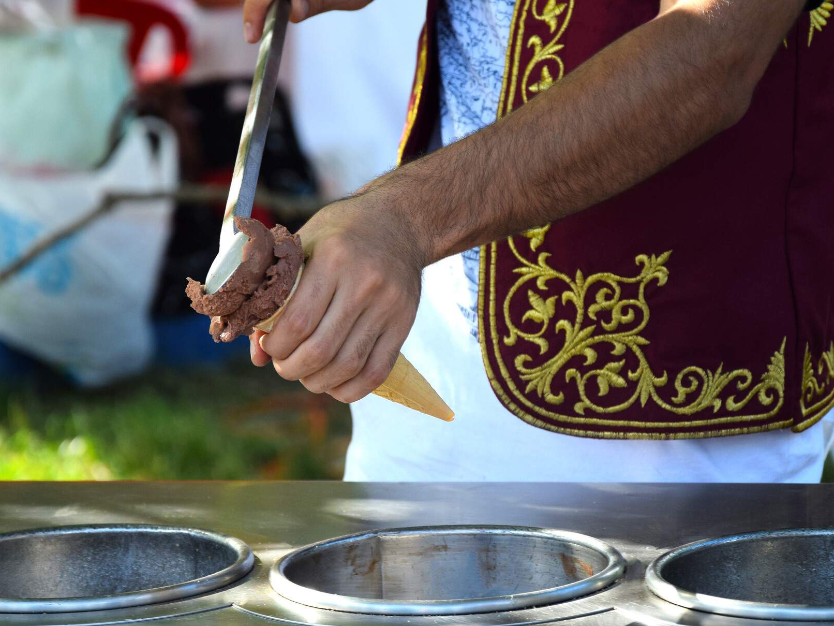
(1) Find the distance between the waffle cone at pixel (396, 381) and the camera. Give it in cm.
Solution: About 99.5 centimeters
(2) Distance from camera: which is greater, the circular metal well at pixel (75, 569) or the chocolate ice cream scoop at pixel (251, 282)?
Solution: The circular metal well
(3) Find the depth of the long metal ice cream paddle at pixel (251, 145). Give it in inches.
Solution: About 39.7 inches
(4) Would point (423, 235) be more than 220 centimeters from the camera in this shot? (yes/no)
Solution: No
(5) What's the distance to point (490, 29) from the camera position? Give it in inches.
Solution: About 49.8 inches
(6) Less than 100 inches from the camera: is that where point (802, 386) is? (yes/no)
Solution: Yes
